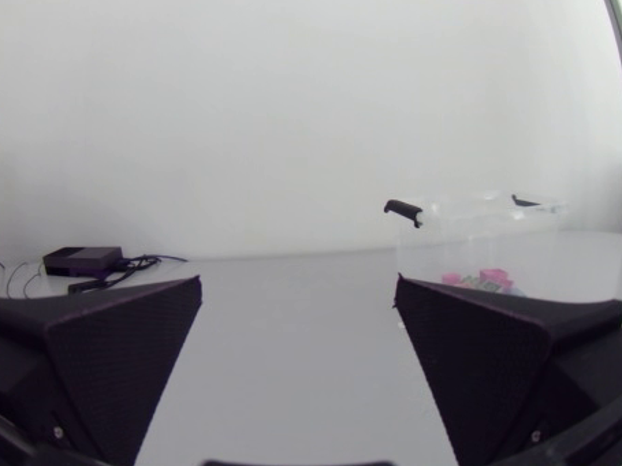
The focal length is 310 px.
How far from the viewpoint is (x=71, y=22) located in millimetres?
599

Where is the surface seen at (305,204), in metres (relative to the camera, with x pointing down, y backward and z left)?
(-0.073, -0.785, 0.014)

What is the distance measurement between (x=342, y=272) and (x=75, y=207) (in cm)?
81.3

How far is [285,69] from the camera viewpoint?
0.695m

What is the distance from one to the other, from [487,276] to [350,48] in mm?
631

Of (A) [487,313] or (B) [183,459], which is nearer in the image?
(A) [487,313]

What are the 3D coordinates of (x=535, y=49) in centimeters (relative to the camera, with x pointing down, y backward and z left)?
(-57.5, -68.6, -75.4)

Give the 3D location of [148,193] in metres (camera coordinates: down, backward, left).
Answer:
(-0.102, -0.760, 0.444)

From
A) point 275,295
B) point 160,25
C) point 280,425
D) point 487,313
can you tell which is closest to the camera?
point 487,313

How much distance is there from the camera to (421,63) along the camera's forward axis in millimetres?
701

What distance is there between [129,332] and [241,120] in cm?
73.9

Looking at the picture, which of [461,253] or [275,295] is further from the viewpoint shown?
[275,295]

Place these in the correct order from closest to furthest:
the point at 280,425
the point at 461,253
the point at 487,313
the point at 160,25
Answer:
the point at 487,313, the point at 280,425, the point at 461,253, the point at 160,25

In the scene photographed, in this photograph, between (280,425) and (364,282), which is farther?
(364,282)

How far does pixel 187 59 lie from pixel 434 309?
2.744 feet

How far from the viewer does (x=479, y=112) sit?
740mm

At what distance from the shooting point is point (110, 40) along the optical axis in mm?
636

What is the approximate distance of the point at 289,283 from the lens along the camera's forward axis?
0.641 m

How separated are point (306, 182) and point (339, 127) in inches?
6.35

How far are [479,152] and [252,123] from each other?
631mm

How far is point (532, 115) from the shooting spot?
74.4cm

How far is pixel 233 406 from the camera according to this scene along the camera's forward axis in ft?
0.977

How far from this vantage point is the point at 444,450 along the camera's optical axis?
0.703 ft
